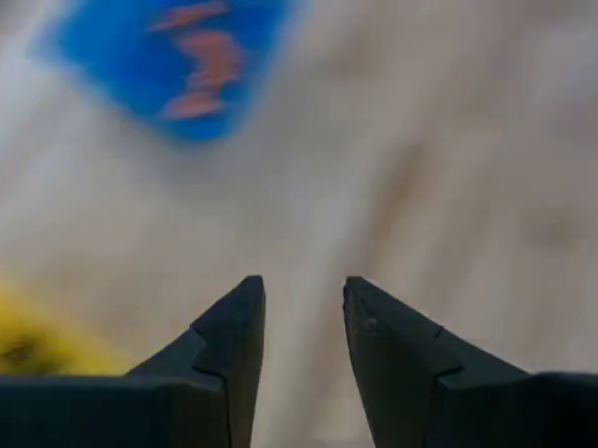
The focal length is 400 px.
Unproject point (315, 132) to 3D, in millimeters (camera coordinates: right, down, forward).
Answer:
(12, -69, 309)

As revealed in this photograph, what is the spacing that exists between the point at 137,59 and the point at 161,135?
5.7 centimetres

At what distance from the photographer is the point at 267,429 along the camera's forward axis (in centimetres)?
26.2

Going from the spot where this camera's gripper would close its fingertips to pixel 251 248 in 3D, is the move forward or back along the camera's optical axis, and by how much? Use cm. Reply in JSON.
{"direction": "forward", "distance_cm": 17.1}

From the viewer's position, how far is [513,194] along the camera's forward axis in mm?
341

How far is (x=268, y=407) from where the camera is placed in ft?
0.870

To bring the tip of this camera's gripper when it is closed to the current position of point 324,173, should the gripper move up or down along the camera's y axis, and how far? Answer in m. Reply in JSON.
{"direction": "up", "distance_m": 0.058}

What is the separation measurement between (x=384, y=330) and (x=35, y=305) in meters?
0.246

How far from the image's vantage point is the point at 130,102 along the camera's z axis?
0.275 meters

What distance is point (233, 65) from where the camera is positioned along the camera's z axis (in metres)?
0.297

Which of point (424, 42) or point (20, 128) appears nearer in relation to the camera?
point (20, 128)

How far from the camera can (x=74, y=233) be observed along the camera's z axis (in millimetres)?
255

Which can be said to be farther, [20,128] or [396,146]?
[396,146]

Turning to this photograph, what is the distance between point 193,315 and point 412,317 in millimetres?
210

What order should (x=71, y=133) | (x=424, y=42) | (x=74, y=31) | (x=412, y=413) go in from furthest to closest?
(x=424, y=42)
(x=71, y=133)
(x=74, y=31)
(x=412, y=413)

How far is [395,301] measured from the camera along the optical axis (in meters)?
0.090

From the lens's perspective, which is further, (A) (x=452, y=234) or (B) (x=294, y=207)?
(A) (x=452, y=234)

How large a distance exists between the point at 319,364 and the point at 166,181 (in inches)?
6.50

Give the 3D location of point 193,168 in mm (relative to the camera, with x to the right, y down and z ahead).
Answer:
(-75, -39, 281)

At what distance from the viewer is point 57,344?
0.783 ft

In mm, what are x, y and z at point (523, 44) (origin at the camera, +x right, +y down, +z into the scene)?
(200, -161, 373)

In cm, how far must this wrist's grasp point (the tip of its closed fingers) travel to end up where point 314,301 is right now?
17.9

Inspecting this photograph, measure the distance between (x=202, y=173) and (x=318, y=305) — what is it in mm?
124

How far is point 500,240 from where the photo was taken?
0.330 m

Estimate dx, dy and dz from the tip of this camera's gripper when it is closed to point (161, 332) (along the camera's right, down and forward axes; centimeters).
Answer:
(-9.3, 5.1, 14.7)

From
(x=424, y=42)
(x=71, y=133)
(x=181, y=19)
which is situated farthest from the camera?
(x=424, y=42)
